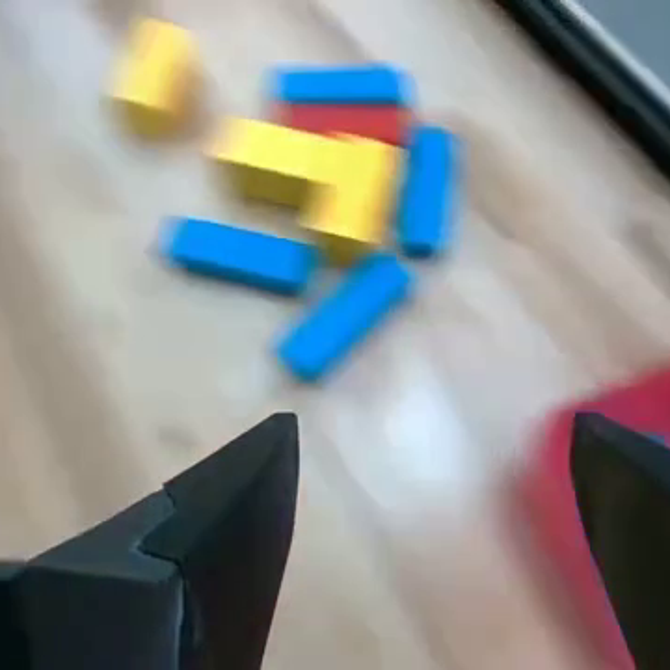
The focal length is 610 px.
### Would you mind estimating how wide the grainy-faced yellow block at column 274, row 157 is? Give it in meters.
0.040 meters

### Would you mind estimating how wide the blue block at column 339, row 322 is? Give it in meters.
0.026 meters

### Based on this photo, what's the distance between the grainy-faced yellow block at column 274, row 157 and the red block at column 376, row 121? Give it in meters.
0.066 meters

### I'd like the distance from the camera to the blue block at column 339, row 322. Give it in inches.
11.5 inches

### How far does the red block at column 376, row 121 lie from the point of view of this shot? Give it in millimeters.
339 millimeters

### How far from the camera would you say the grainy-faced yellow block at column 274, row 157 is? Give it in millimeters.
313 millimeters

